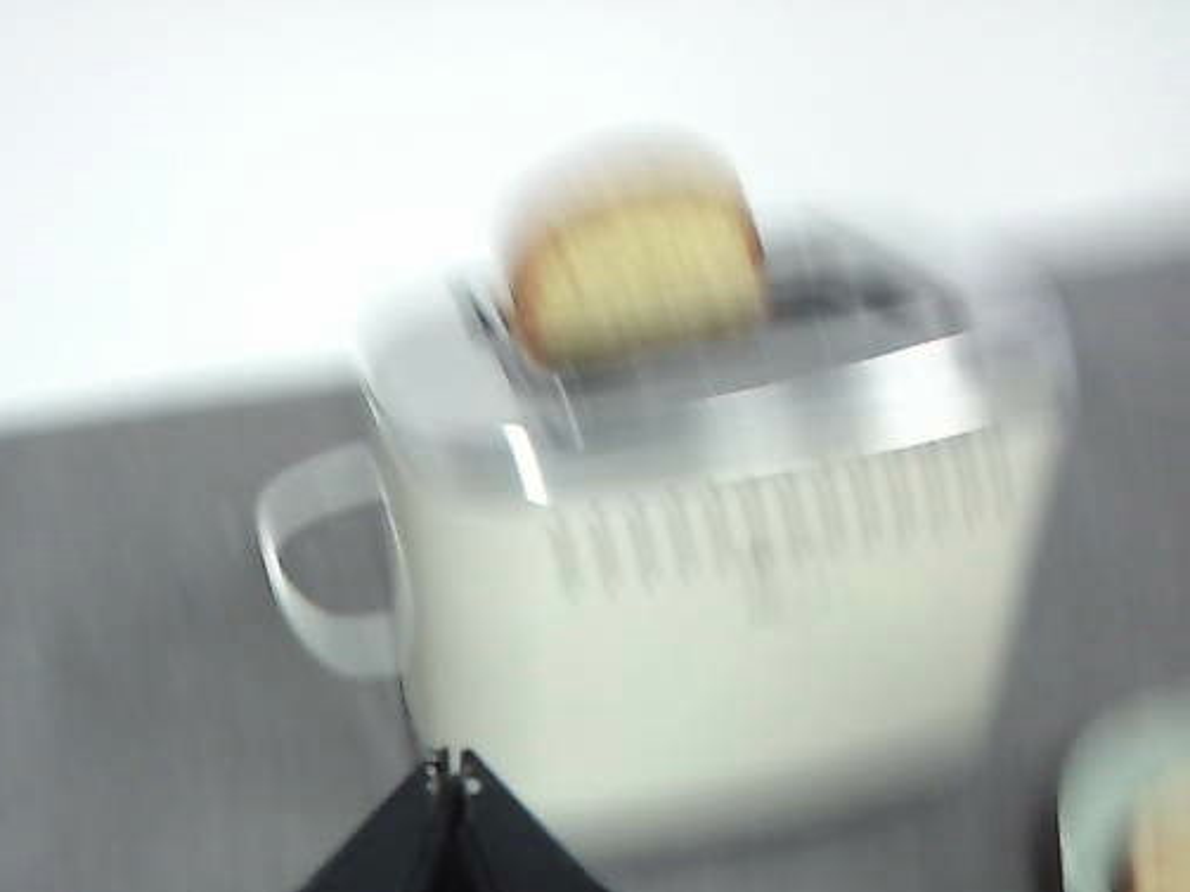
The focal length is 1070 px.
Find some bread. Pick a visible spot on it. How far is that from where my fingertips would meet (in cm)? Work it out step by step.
Where the fingertips would meet: pixel (450, 786), depth ~ 13.3 cm
Bread: pixel (639, 254), depth ~ 41.6 cm
Ahead = object depth - fingertip depth = 41.6 - 13.3 = 28.3 cm
Right of the fingertips ~ 7.3 cm
Down from the fingertips ~ -14.9 cm
Straight-line distance = sqrt(ahead**2 + right**2 + down**2) = sqrt(28.3**2 + 7.3**2 + (-14.9)**2) = 32.8 cm
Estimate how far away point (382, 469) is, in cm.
41.1
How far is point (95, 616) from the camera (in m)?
0.610
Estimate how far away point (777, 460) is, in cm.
34.8
